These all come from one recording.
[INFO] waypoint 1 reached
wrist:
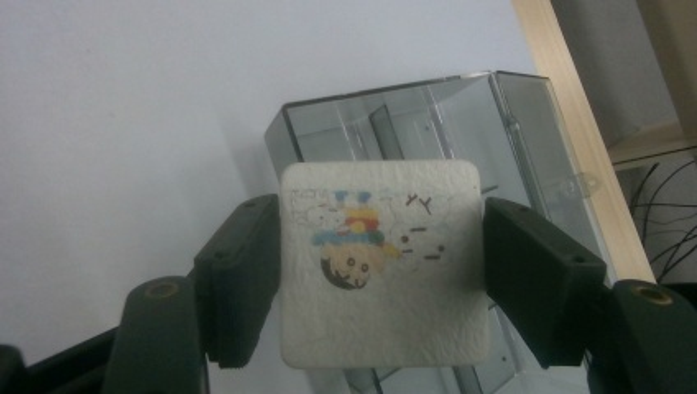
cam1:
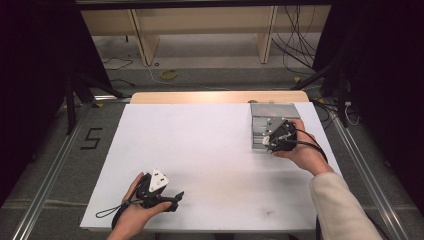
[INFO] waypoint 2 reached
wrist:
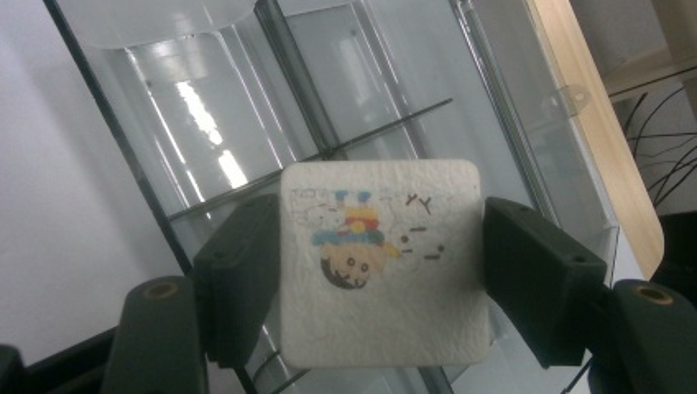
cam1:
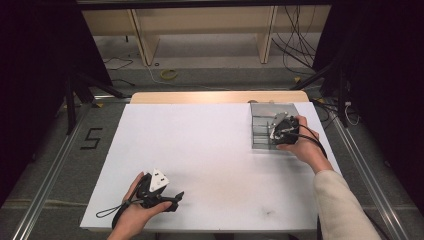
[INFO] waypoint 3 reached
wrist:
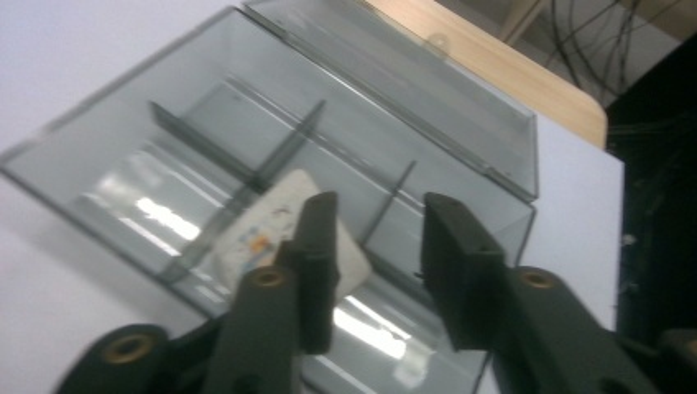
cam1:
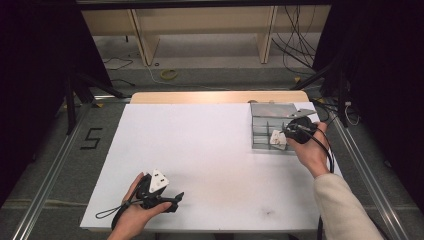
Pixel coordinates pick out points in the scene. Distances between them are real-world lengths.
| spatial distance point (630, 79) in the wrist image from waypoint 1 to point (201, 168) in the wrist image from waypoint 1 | 210.1 cm. |
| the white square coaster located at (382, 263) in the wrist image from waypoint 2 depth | 8.7 cm. |
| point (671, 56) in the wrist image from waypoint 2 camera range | 121.8 cm. |
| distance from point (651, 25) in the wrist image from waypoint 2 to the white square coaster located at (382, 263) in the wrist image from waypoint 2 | 201.1 cm. |
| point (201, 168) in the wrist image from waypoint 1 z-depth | 15.9 cm. |
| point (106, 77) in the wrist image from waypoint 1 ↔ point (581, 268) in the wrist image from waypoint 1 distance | 17.8 cm. |
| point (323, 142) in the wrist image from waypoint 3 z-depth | 20.6 cm. |
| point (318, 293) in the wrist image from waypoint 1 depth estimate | 8.6 cm. |
